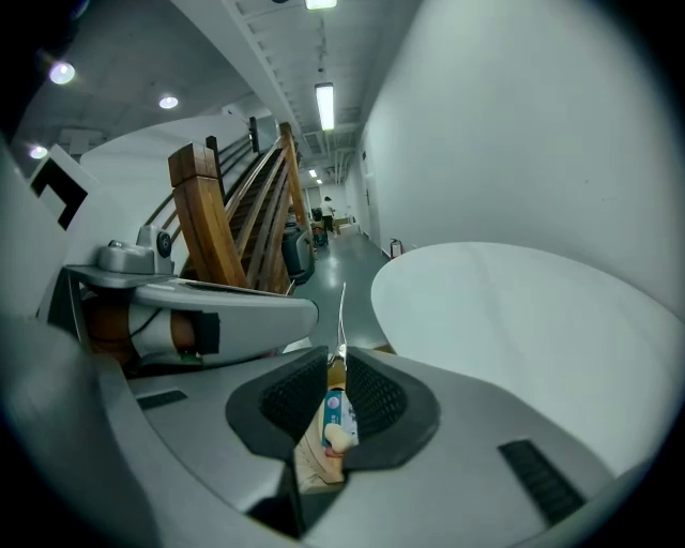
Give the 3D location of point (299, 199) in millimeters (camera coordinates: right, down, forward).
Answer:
(-646, -1176, 2491)

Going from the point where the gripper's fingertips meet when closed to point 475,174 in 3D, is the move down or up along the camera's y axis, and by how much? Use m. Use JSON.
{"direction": "up", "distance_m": 0.517}

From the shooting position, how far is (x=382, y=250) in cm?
280.3

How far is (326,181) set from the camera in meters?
4.84

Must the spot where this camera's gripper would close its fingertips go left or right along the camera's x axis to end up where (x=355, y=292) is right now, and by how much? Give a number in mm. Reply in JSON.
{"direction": "right", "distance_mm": 207}

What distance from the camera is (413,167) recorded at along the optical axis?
115.0cm

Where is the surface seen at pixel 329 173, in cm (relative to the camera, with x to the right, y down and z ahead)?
(-30.0, -302.6, 459.5)

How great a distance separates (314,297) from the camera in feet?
6.43

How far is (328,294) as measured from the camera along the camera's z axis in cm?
195.8

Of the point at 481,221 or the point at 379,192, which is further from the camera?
the point at 379,192

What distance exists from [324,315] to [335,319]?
0.445 feet

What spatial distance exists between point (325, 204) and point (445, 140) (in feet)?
14.91

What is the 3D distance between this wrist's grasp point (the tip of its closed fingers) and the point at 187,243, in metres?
0.86

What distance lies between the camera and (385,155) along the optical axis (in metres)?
1.66

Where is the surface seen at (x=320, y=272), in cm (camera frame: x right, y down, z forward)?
(-29.0, 1.0, 256.7)

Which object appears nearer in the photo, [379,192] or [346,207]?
[379,192]

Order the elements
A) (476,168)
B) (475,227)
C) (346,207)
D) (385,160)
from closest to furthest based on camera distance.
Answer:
(476,168), (475,227), (385,160), (346,207)

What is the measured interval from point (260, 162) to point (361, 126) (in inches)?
87.83

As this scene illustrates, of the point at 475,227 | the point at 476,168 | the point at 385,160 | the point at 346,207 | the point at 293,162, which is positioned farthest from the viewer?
the point at 346,207

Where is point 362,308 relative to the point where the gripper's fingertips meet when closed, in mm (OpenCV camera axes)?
(244, 322, 1509)

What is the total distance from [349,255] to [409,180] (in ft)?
6.14

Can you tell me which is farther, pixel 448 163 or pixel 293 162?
pixel 293 162

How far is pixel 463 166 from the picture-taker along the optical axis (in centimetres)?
63.0

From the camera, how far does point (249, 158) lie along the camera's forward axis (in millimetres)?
3359

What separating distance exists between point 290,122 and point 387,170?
1857 millimetres

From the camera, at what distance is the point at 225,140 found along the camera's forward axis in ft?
7.83

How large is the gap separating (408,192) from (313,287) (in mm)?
1595
